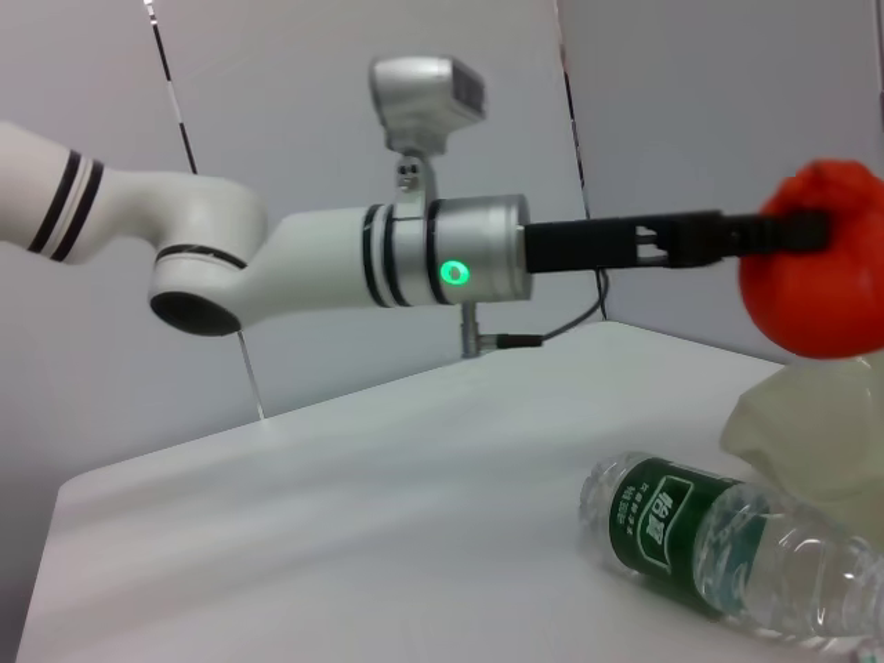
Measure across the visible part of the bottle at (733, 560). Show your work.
Real span ~ 5.9 cm
Edge pixels: (719, 612), (754, 485)
Span in pixels = sqrt((754 - 719)**2 + (612 - 485)**2) = 132 px
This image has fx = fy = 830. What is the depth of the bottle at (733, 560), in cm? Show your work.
Distance from the camera = focal length * real span / span in pixels = 830 * 5.9 / 132 = 37.1 cm
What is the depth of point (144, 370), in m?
0.815
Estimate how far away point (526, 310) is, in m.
0.940
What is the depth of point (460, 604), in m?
0.445
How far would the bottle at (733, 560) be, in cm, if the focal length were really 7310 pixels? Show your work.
Distance from the camera = focal length * real span / span in pixels = 7310 * 5.9 / 132 = 326.7 cm
